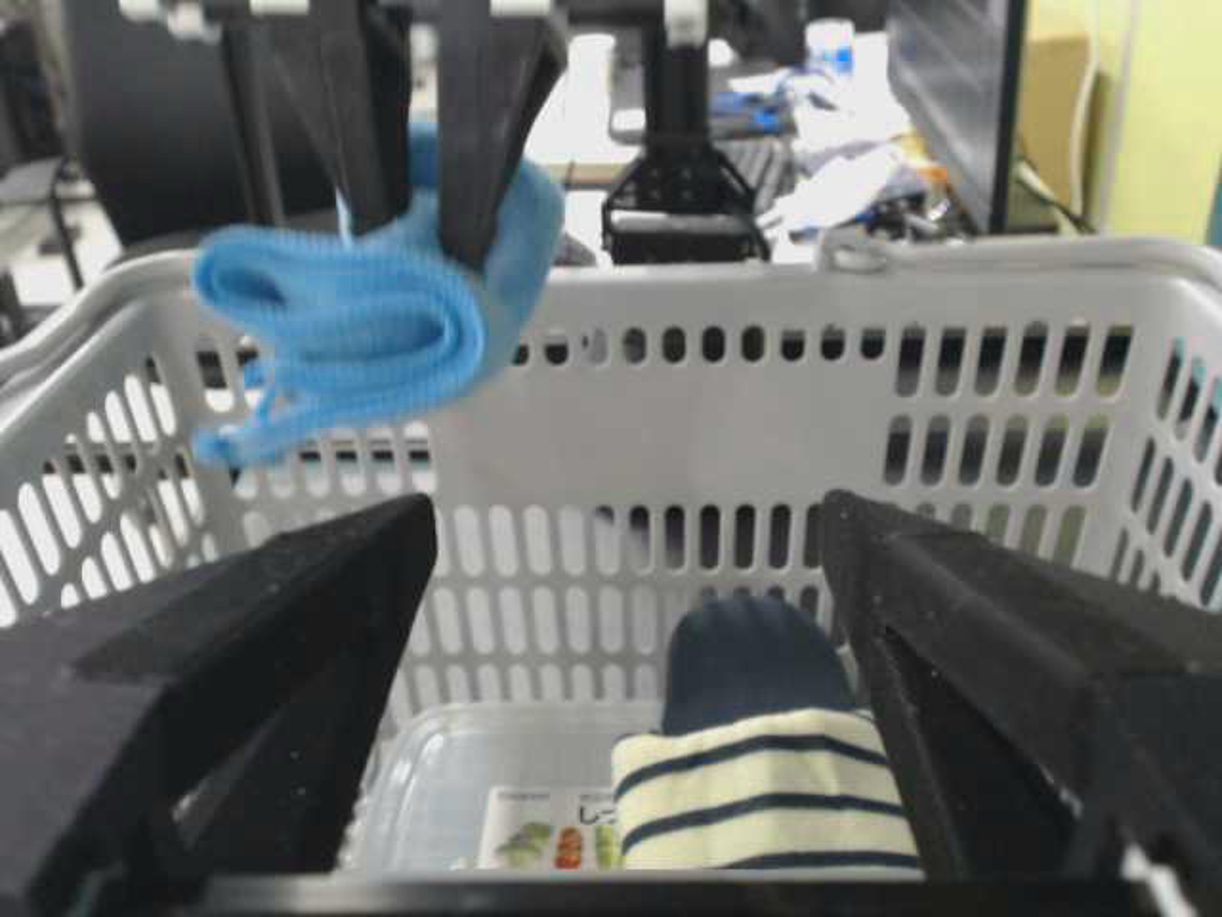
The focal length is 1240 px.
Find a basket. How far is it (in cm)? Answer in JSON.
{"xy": [592, 524], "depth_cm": 45.1}
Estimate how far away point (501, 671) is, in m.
0.483
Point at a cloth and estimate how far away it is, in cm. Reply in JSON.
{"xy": [749, 658], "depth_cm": 39.2}
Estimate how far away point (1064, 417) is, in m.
0.437
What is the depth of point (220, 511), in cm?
44.3
